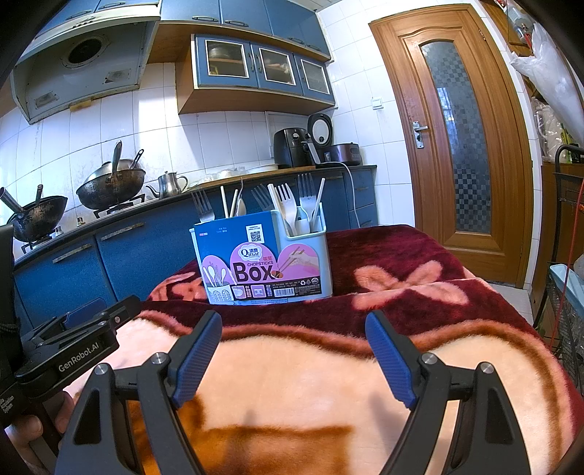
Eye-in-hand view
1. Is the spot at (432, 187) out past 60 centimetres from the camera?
Yes.
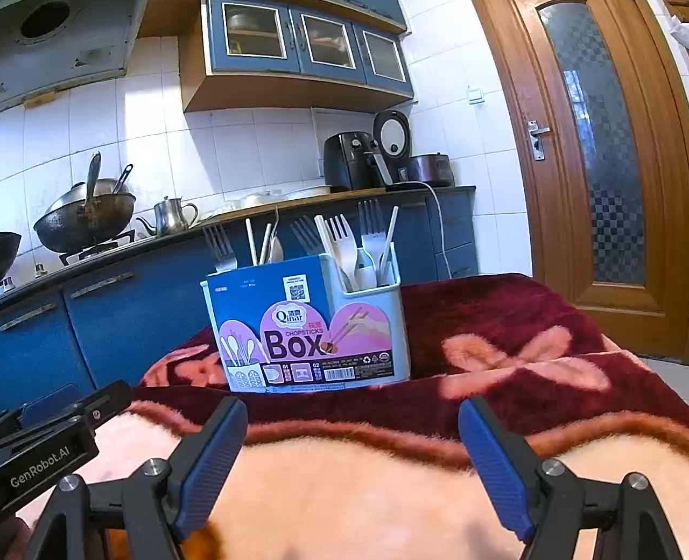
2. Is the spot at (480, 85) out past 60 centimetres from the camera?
Yes.
